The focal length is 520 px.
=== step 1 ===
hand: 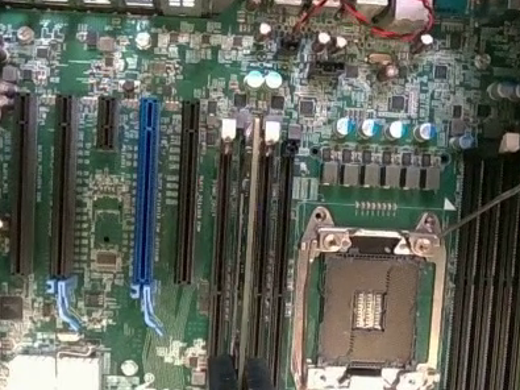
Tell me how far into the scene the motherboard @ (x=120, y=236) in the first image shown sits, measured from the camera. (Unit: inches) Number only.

10.1

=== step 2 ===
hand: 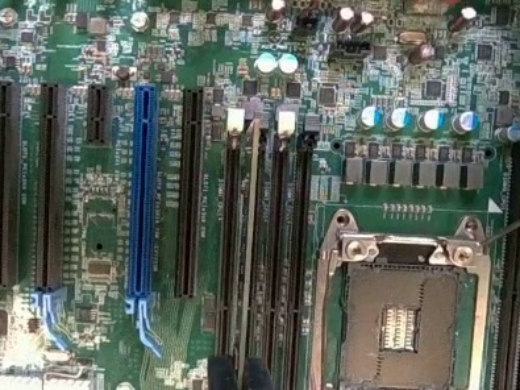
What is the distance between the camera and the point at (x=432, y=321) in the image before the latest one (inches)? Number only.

10.9

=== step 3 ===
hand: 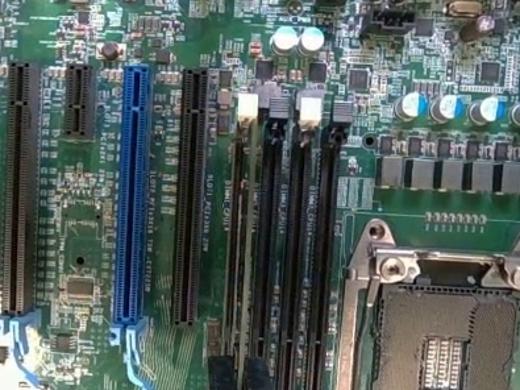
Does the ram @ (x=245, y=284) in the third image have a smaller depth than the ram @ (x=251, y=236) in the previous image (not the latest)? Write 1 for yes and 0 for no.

1

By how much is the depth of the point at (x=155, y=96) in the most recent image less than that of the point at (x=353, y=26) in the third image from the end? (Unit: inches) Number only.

3.3

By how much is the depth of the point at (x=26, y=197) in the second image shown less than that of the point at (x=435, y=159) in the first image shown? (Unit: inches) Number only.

2.2

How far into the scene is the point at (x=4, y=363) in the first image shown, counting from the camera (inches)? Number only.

9.8

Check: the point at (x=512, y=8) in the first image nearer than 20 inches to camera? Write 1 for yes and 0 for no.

1

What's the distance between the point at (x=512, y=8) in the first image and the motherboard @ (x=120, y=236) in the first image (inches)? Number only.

8.4

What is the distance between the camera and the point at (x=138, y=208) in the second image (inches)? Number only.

8.6

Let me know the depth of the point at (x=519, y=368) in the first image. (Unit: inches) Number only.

11.1

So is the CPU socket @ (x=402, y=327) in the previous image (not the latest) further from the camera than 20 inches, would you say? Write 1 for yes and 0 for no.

0

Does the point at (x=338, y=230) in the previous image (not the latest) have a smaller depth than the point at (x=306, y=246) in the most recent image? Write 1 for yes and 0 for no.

0

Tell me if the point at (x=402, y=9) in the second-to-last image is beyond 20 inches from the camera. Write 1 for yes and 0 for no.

0

